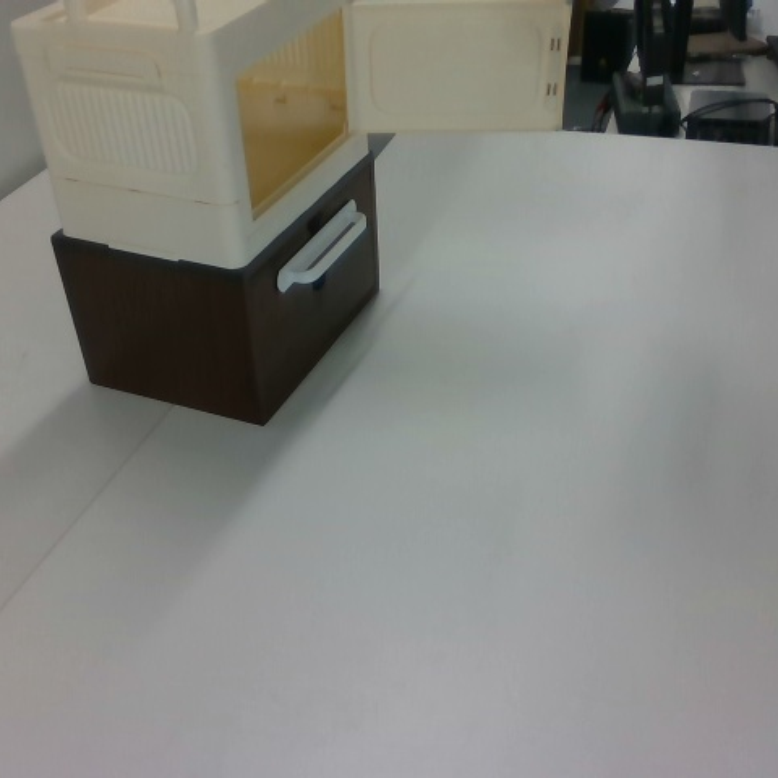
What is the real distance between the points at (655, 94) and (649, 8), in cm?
9.9
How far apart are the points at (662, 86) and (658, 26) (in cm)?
8.9
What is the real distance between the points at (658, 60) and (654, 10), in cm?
5.3
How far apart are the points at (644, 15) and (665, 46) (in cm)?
3.8
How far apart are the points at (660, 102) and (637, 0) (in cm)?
10.7
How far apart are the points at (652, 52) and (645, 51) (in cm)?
0.7
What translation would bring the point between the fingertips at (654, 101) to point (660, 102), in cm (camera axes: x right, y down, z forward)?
0.4, 0.5, -1.0
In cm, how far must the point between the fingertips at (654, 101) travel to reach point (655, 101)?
1.6
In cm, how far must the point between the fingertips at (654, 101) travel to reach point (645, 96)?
1.7
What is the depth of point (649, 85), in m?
1.037
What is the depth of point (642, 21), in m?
1.001
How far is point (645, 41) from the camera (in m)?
0.974
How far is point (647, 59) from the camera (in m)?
0.998
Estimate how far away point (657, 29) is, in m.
0.964
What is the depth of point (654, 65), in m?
1.009
